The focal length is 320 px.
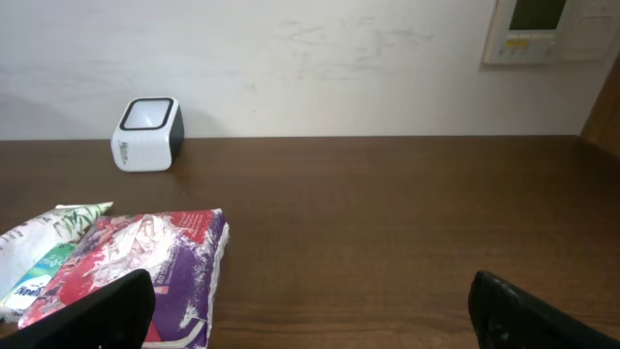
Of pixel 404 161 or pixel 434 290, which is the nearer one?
pixel 434 290

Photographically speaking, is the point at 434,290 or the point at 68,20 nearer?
the point at 434,290

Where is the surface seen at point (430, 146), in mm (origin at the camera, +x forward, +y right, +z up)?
(597, 235, 50)

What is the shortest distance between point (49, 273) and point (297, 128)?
1.469 feet

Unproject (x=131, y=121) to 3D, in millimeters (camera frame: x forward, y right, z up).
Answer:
(515, -290, 85)

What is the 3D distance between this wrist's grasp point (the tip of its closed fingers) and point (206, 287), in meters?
0.187

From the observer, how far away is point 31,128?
2.027 ft

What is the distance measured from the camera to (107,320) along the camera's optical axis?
2.96 inches

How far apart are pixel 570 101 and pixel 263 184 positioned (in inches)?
24.39

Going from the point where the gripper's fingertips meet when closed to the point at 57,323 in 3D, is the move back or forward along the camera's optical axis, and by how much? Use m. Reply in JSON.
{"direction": "back", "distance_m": 0.031}

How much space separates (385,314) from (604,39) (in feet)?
2.102

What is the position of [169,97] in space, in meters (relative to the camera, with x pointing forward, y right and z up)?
(0.554, -0.244, 0.134)

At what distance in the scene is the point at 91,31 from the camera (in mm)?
535

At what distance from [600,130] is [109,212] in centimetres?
86.6

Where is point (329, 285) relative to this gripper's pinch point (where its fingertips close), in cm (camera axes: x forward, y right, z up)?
(21.6, 2.3, -7.6)

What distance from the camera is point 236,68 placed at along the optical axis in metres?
0.570

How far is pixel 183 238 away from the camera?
27.4 cm

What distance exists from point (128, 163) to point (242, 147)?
0.192m

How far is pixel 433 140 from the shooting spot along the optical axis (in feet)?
2.050

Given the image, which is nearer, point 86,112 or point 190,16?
point 190,16

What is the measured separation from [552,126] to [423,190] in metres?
0.393

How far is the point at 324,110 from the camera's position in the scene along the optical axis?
611mm

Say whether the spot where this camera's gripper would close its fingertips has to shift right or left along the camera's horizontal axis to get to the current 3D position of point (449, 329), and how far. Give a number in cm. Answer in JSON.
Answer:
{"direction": "right", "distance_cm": 12.2}

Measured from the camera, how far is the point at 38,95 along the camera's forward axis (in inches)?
23.12

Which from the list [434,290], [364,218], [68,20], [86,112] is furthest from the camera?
[86,112]

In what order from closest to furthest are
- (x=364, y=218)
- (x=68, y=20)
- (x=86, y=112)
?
(x=364, y=218), (x=68, y=20), (x=86, y=112)

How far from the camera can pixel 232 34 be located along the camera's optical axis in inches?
21.33
